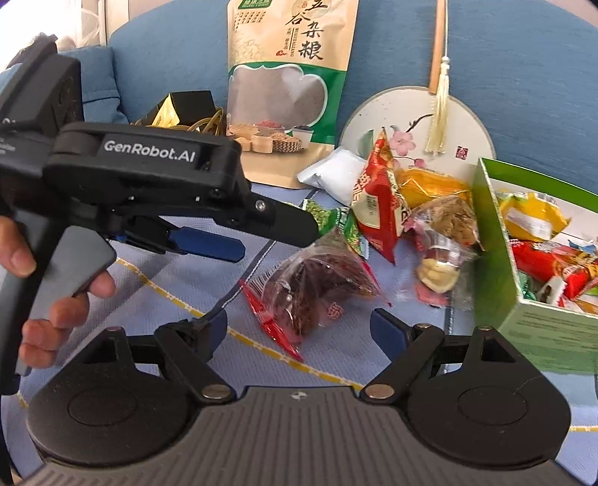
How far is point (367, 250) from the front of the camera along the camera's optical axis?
238 mm

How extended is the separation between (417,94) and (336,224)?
0.193m

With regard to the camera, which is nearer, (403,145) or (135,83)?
(403,145)

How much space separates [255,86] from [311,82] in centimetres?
6.7

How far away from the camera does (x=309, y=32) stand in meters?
0.252

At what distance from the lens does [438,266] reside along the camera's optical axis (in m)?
0.191

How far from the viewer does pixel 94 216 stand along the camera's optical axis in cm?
10.7

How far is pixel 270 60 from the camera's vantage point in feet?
0.892

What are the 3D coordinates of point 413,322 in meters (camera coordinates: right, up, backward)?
(0.083, -0.057, -0.189)

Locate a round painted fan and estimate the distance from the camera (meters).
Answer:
(419, 127), 0.287 meters

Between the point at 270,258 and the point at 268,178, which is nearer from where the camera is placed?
the point at 270,258

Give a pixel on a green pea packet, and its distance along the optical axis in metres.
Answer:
[325,217], 0.229 metres

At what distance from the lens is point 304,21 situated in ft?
0.815

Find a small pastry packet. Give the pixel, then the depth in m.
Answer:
(439, 267), 0.191 m

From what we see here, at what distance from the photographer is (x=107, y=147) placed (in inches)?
2.91

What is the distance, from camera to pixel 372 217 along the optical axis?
0.684 feet

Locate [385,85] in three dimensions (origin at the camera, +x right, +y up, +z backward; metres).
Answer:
(0.102, 0.195, -0.286)

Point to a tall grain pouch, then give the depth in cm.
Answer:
(287,82), 27.9 cm

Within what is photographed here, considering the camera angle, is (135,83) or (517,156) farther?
(135,83)

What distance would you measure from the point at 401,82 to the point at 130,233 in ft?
1.051

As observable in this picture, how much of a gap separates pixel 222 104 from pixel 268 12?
0.165 m

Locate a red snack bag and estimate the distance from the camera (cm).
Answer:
(378,209), 19.8 cm

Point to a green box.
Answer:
[497,239]
